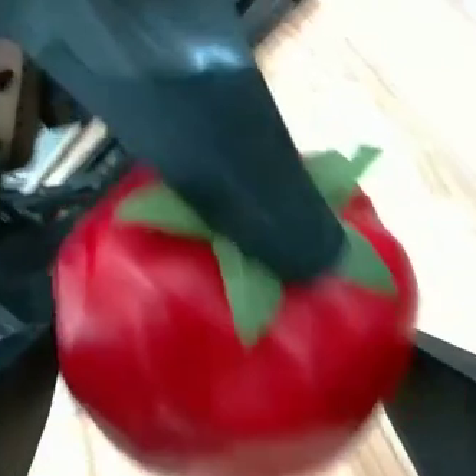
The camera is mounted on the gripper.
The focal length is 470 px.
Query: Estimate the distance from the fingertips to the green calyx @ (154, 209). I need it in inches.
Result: 1.8 inches
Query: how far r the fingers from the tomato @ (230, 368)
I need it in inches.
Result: 1.5 inches
